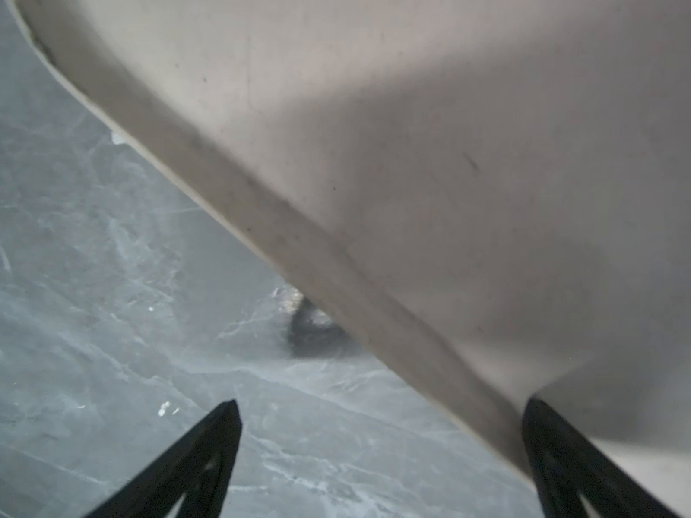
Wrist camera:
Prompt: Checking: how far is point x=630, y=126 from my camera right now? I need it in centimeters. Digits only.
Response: 5.9

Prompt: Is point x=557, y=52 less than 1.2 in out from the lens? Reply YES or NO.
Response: NO

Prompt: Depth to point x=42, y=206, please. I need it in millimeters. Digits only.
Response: 122

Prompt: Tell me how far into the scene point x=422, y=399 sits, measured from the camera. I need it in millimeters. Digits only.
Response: 101

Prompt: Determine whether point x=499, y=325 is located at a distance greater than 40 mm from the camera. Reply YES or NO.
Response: YES

